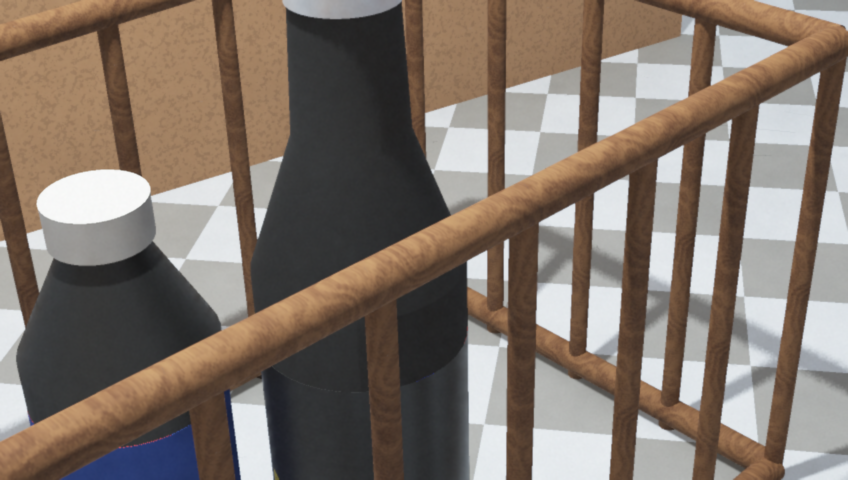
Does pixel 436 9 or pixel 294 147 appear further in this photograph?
pixel 436 9

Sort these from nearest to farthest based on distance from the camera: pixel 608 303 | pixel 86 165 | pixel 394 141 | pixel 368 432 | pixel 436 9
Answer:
pixel 394 141 → pixel 368 432 → pixel 608 303 → pixel 86 165 → pixel 436 9

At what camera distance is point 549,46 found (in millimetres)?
787

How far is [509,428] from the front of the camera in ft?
1.096

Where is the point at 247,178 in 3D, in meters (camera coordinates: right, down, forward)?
(-0.068, -0.024, 0.486)

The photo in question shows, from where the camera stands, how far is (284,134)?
0.705m

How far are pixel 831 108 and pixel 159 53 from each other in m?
0.365

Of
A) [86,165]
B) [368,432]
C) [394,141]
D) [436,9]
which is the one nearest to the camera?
[394,141]

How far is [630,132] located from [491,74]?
0.590 ft

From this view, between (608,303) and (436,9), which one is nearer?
(608,303)

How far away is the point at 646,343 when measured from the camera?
549 millimetres

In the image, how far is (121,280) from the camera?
34.3 cm

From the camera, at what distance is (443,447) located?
14.16 inches

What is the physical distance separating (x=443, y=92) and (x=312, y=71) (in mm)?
451

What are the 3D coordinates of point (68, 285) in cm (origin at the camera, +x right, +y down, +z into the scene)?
(-9.6, 1.2, 34.4)

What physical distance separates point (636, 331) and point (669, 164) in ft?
1.149

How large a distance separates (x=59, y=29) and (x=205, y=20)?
0.810 ft

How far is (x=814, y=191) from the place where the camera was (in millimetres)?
405

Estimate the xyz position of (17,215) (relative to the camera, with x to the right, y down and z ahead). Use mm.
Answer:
(-135, -8, 421)

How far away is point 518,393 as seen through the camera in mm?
326

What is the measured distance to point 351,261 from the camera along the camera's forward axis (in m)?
0.322

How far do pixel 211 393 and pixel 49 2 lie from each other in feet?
1.329

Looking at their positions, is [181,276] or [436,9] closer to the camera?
[181,276]
